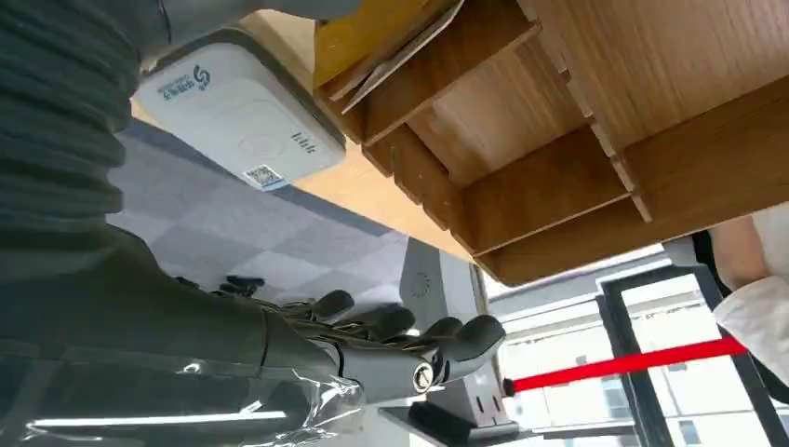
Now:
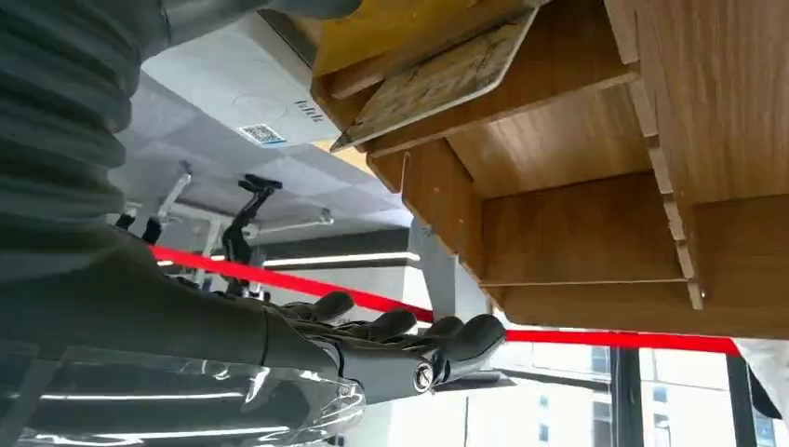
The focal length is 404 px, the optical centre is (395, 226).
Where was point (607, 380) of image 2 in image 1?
[630, 422]
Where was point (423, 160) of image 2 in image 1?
[407, 155]
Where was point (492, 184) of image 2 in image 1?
[466, 173]
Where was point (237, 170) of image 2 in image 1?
[221, 274]
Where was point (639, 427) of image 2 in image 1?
out of view
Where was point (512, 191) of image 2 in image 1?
[482, 174]
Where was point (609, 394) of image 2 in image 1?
[637, 436]
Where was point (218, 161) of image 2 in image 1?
[198, 268]
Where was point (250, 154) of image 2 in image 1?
[234, 251]
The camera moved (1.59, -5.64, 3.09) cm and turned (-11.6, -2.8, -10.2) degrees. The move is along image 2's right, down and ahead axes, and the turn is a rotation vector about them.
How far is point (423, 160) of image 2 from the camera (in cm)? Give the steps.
In image 1: (407, 155)
Lens distortion: small
Corrected for the turn = (407, 155) rotated by (11.6, 2.8, 10.2) degrees = (449, 72)
Shift in y = 72 - 160 = -88 px
Pixels from centre = 72 - 226 = -154 px
Depth = (focal length * move down - pixels from centre * move ahead) / shift = (404 * (-5.64) - (-154) * 3.09) / (-88) = (-2278.56 - (-475.86)) / (-88) = -1802.7 / (-88) = 20.5 cm
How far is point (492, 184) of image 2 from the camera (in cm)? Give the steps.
In image 1: (466, 173)
Lens distortion: small
Corrected for the turn = (466, 173) rotated by (11.6, 2.8, 10.2) degrees = (507, 102)
Shift in y = 102 - 184 = -82 px
Pixels from centre = 102 - 226 = -124 px
Depth = (focal length * move down - pixels from centre * move ahead) / shift = (404 * (-5.64) - (-124) * 3.09) / (-82) = (-2278.56 - (-383.16)) / (-82) = -1895.4 / (-82) = 23.1 cm
